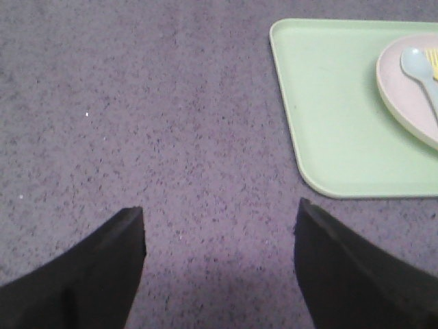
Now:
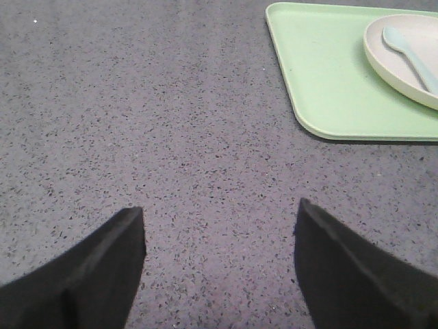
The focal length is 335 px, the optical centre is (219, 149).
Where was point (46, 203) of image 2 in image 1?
hidden
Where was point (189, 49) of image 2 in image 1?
[187, 82]
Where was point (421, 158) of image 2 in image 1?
[433, 215]
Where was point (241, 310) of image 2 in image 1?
out of view
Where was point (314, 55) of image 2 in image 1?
[321, 85]
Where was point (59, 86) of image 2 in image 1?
[48, 137]
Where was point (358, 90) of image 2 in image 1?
[367, 130]
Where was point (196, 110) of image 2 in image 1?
[193, 161]
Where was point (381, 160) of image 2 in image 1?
[389, 218]
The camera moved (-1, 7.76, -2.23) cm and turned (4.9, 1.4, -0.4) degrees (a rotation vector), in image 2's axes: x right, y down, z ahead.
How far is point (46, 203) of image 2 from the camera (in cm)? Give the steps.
In image 1: hidden, so can't triangulate
Estimated depth: about 25.1 cm
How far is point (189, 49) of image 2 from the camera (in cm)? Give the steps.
In image 1: (187, 82)
Lens distortion: small
Without the rotation = (187, 82) rotated by (-4.9, -1.4, 0.4) degrees = (180, 111)
Shift in y = 111 - 49 = 62 px
Pixels from centre = 111 - 149 = -38 px
Depth = (focal length * move down - pixels from centre * move ahead) / shift = (335 * 7.76 - (-38) * (-2.23)) / 62 = (2599.6 - 84.74) / 62 = 2514.86 / 62 = 40.6 cm
